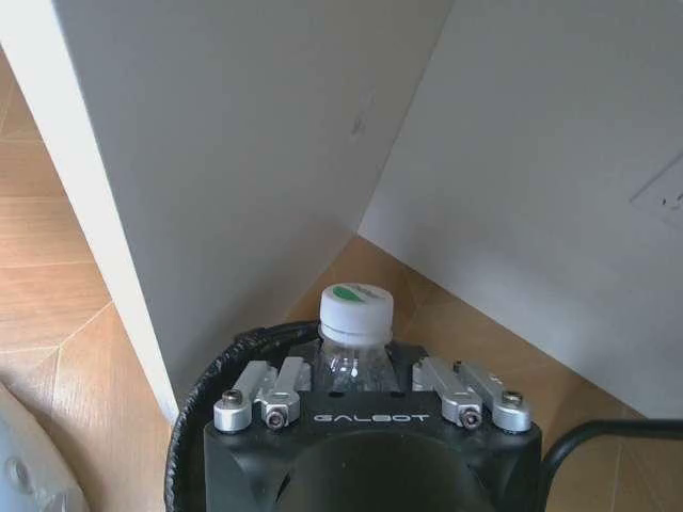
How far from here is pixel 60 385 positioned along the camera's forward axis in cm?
60.8

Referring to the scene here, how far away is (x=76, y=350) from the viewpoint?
63.9 cm

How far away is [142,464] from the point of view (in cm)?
58.0

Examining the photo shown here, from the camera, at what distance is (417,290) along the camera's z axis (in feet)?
2.76

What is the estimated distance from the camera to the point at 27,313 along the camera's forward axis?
2.146 ft

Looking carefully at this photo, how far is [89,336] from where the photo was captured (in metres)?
0.66

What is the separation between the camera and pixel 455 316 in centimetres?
82.8

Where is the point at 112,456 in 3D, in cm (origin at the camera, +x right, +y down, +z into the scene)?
(-31.0, 27.2, 57.4)

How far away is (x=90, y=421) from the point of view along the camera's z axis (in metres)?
0.59

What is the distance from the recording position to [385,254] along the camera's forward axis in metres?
0.88
